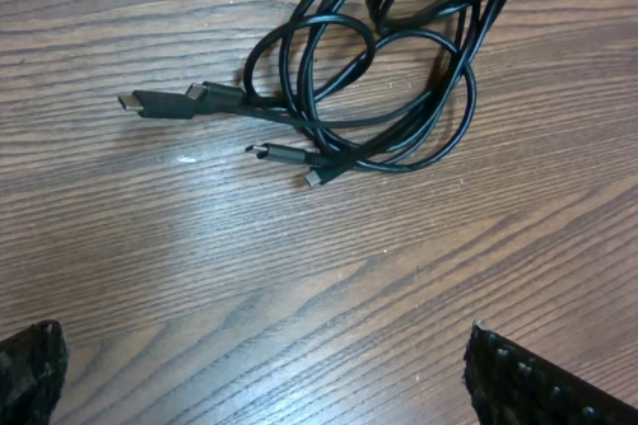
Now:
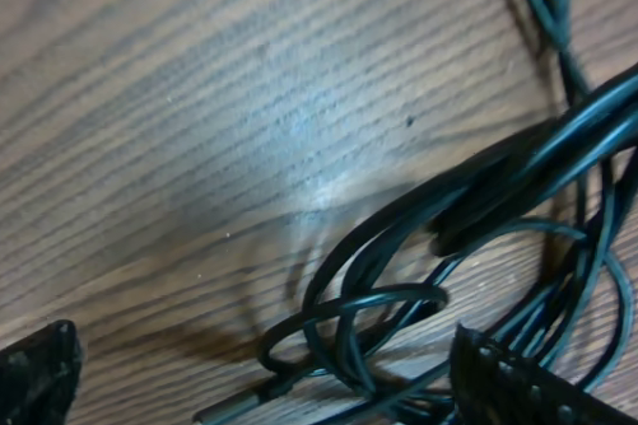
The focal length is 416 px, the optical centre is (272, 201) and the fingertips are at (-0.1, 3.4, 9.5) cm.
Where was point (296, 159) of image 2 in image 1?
out of view
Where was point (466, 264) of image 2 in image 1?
[383, 66]
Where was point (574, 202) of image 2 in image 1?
[455, 32]
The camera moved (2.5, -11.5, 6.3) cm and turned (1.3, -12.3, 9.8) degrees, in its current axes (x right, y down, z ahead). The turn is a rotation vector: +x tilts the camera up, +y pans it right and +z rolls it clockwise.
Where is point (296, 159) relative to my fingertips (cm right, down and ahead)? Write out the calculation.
Match in image 1: out of view, so can't triangulate
Depth ≈ 16.6 cm
Right of the camera = (x − centre x) × depth ÷ focal length = (296 − 272) × 16.6 ÷ 416 = 1.0 cm
Down from the camera = (y − centre y) × depth ÷ focal length = (159 − 201) × 16.6 ÷ 416 = -1.7 cm
Offset = (right, down, depth) − fingertips = (1.0, -1.7, 16.6) − (-0.1, 3.4, 9.5) = (1.1, -5.1, 7.1) cm
Between the fingers? no
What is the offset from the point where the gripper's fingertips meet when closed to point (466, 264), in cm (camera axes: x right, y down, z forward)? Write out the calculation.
Match in image 1: (383, 66)
Lens distortion: small
With the camera's turn undone = (383, 66) rotated by (-1.3, 12.3, -9.8) degrees = (458, 40)
Disparity in y = 40 − 264 = -224 px
Pixels from centre = 40 − 201 = -161 px
Depth = (focal length × move down − pixels from centre × move ahead) ÷ disparity = (416 × (-11.5) − (-161) × 6.3) ÷ (-224) = (-4784 − (-1014.3)) ÷ (-224) = -3769.7 ÷ (-224) = 16.8 cm
Right of the camera = (x − centre x) × depth ÷ focal length = (466 − 272) × 16.8 ÷ 416 = 7.8 cm
Down from the camera = (y − centre y) × depth ÷ focal length = (264 − 201) × 16.8 ÷ 416 = 2.5 cm
Offset = (right, down, depth) − fingertips = (7.8, 2.5, 16.8) − (-0.1, 3.4, 9.5) = (7.9, -0.9, 7.3) cm
Between the fingers? no
